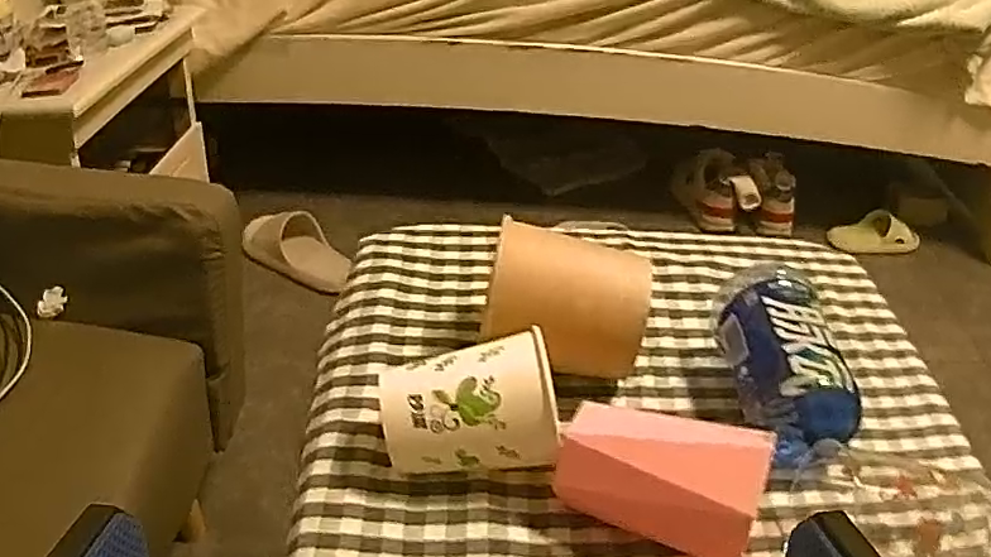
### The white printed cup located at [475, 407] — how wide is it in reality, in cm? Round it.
It measures about 6 centimeters.

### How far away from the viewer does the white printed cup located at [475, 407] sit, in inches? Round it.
Its depth is about 14 inches.

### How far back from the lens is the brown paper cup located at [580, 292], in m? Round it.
It's 0.41 meters away.

